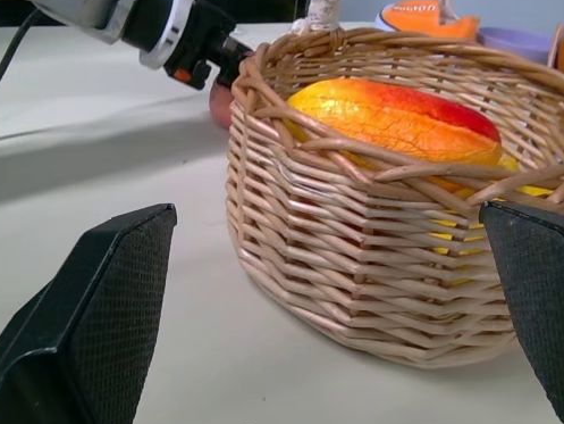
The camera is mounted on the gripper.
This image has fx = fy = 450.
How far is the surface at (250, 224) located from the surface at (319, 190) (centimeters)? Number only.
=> 5.9
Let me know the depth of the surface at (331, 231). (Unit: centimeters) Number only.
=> 18.0
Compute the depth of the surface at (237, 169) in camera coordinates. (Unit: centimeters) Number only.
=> 22.8
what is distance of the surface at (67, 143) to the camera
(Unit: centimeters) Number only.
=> 34.1
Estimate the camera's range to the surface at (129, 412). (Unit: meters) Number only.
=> 0.074
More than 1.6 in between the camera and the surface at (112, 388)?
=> yes
